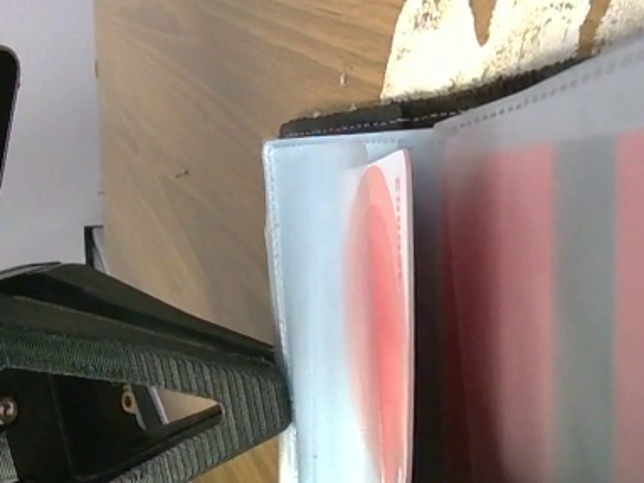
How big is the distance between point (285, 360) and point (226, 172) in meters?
0.092

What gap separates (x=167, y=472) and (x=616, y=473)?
0.120 metres

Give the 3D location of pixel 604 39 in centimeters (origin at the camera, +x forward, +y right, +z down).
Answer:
(7.9, 3.4, -2.5)

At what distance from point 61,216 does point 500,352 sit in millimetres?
547

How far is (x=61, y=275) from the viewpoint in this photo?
180 millimetres

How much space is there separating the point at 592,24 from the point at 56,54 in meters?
0.502

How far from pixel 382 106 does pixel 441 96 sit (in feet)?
0.064

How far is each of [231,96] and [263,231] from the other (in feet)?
0.157

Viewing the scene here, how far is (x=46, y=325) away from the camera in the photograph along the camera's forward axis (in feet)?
0.491

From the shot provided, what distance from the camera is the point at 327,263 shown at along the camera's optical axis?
129mm

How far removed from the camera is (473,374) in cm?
9.0

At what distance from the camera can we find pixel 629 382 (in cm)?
5.4

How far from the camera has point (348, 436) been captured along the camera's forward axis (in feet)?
0.395

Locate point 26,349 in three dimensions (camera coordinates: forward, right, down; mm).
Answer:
(148, -63, 23)

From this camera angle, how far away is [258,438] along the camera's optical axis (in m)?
0.153

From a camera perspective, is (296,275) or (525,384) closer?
(525,384)

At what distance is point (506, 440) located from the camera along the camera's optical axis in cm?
8.0

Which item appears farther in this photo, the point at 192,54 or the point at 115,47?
the point at 115,47

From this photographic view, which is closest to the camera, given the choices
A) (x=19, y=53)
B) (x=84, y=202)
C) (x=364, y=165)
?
(x=364, y=165)

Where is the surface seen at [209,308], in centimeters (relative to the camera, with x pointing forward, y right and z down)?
(26.2, -4.3, 2.7)

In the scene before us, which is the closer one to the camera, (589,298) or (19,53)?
(589,298)

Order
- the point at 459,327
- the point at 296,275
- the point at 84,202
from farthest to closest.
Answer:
1. the point at 84,202
2. the point at 296,275
3. the point at 459,327

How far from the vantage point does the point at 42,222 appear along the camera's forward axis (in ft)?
1.879
